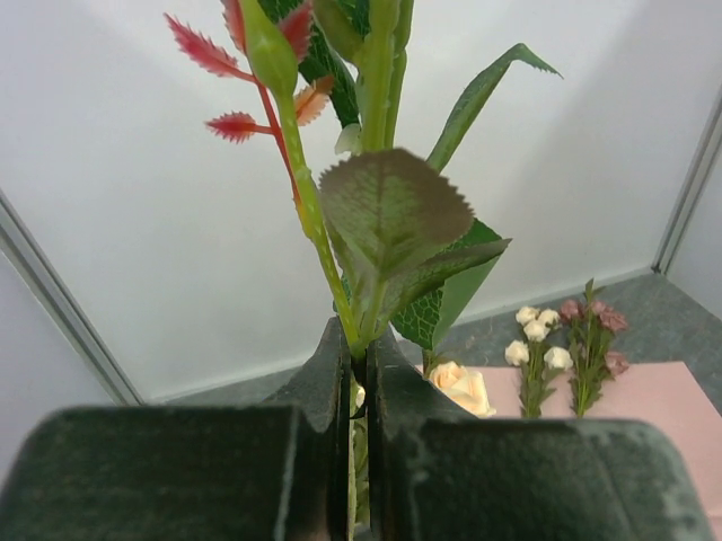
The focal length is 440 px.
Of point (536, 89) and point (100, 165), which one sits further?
point (536, 89)

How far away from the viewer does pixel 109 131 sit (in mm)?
580

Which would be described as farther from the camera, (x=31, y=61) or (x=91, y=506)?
(x=31, y=61)

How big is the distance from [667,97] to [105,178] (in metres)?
0.937

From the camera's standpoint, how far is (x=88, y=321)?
0.732 m

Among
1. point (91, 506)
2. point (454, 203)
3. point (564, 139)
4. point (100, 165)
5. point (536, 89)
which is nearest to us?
point (91, 506)

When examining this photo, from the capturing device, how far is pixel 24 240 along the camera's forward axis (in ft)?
2.014

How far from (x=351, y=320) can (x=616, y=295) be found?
1.018m

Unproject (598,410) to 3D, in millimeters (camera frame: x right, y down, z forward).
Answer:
(395, 237, 747)

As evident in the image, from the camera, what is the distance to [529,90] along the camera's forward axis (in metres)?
0.706

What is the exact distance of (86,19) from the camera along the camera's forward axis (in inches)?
19.89

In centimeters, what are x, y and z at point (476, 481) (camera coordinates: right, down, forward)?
(0.8, 1.4, 3.0)

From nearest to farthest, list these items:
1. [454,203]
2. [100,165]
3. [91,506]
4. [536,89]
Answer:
[91,506] → [454,203] → [100,165] → [536,89]

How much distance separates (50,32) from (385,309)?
24.26 inches

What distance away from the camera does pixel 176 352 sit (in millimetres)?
821

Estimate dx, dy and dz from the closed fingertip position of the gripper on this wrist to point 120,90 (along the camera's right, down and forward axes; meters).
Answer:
(-0.313, -0.250, 0.406)

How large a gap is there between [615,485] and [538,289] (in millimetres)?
1021

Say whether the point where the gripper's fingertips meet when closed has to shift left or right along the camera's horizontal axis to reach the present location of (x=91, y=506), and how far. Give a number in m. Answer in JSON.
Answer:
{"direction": "left", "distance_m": 0.016}

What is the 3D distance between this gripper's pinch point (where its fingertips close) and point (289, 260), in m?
0.639

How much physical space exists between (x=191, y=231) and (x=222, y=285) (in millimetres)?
117

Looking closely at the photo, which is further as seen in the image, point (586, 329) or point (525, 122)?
point (586, 329)

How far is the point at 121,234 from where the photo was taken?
2.181 feet

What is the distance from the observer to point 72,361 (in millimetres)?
696

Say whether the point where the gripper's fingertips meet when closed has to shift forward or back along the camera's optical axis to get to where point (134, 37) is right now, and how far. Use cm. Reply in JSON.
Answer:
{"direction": "forward", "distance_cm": 37.9}

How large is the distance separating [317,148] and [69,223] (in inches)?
14.88

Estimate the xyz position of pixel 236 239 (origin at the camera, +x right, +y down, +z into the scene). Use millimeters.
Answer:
(-214, -54, 722)

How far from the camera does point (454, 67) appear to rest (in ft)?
2.143
